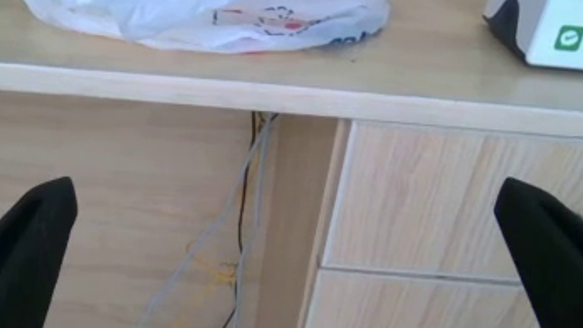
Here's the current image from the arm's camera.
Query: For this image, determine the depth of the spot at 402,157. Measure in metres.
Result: 0.398 metres.
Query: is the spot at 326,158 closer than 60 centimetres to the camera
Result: Yep.
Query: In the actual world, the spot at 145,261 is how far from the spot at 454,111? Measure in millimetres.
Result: 834 millimetres.
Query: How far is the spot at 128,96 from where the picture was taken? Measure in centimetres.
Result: 35.9 centimetres.
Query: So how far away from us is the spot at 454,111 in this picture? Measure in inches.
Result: 14.9 inches.
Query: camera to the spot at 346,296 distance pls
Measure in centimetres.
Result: 47.1 centimetres.
